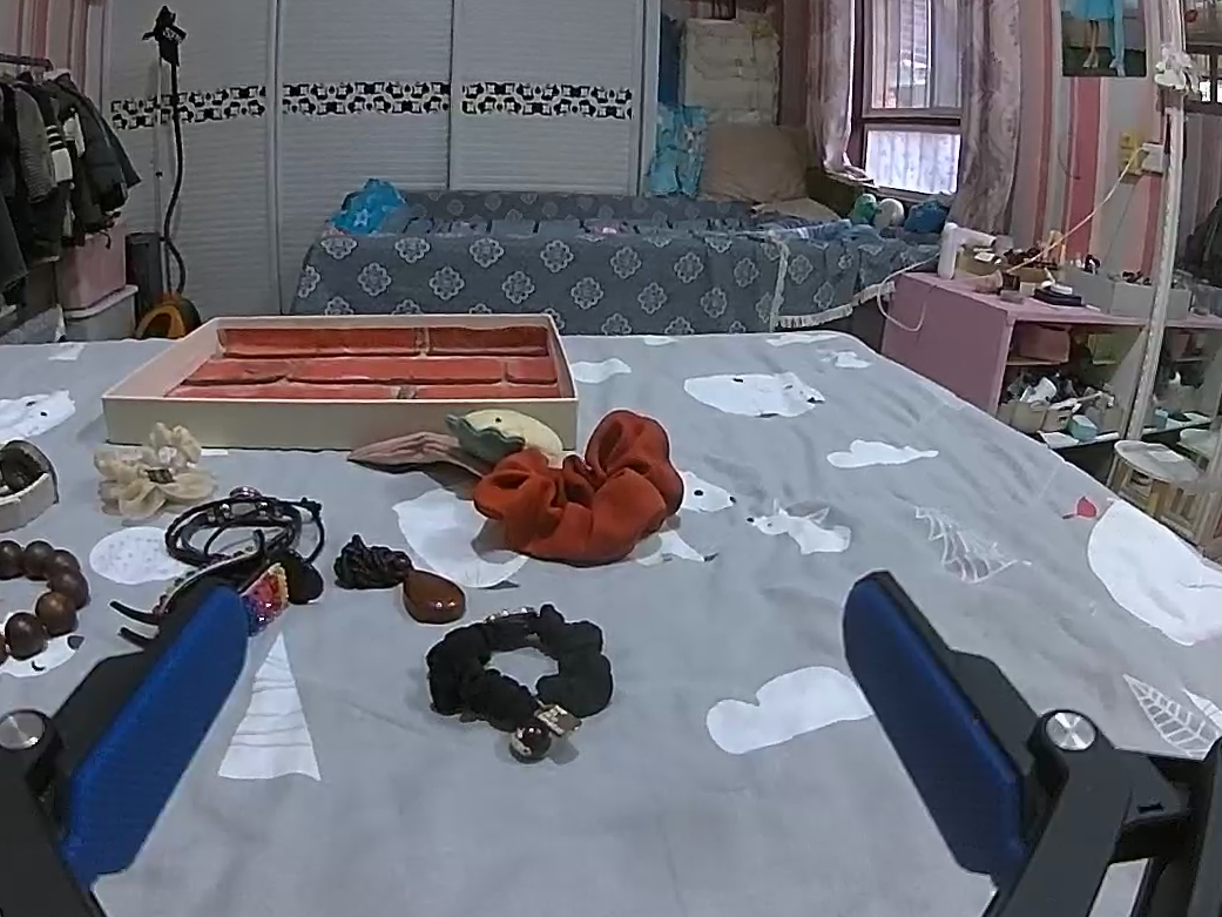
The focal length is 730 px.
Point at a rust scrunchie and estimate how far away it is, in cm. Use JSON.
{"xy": [580, 493], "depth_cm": 36.1}
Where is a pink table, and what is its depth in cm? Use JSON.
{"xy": [996, 324], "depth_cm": 157.7}
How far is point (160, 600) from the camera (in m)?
0.265
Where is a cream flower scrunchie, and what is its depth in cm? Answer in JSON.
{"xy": [144, 477], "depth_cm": 36.7}
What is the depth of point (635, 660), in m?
0.265
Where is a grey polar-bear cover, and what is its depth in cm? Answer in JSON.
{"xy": [755, 848], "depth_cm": 17.2}
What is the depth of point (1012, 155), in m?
2.156
